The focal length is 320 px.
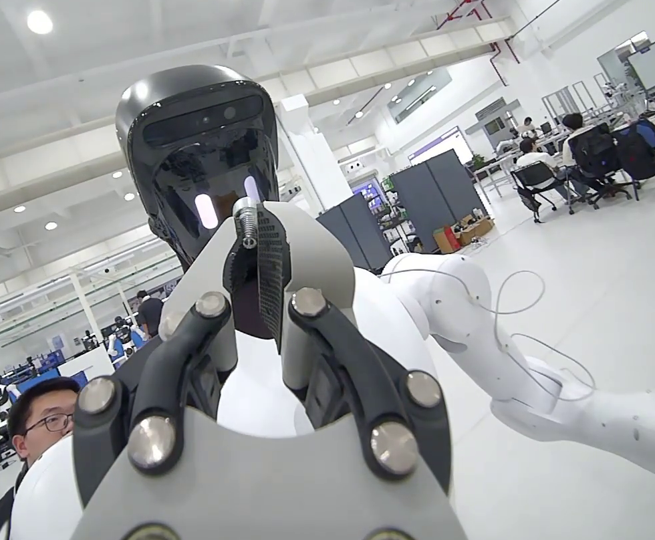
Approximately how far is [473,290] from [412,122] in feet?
24.644

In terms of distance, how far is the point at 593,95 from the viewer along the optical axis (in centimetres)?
544.2

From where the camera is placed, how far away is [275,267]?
114 millimetres

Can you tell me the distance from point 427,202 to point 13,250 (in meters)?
7.399

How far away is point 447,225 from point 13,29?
18.064ft

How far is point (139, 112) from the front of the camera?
23.0 centimetres

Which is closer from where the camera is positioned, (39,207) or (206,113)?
(206,113)

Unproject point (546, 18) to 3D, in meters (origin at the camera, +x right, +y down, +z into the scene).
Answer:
(4.551, -5.095, 6.229)

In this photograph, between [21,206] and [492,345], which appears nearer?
[492,345]

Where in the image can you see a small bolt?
(245,217)

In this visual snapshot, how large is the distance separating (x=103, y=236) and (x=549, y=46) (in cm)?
992.9

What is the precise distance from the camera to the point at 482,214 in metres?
4.214

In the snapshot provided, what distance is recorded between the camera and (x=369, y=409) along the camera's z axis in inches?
2.75

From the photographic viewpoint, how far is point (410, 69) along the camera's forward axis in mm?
6579

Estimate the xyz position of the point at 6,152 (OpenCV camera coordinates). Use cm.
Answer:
(-472.7, -167.0, 374.6)

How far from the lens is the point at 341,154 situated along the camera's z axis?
22.301 ft

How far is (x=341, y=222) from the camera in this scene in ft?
13.421

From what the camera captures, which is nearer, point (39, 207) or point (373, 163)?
point (39, 207)
